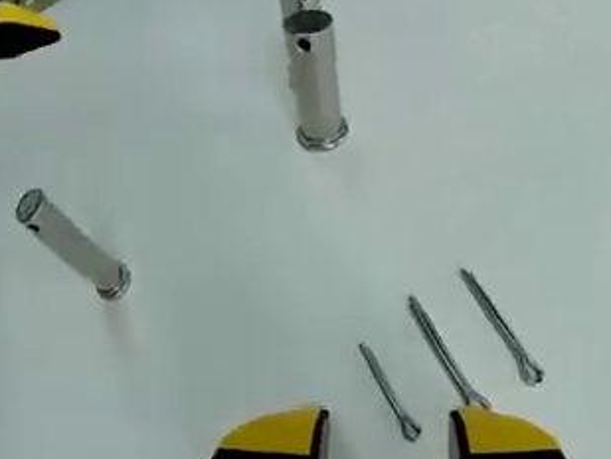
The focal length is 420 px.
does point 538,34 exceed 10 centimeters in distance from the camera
yes
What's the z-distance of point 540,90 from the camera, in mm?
208
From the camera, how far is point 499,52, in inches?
9.0
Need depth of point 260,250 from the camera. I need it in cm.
17.9
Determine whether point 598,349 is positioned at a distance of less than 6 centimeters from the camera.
no
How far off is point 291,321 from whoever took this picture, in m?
0.161
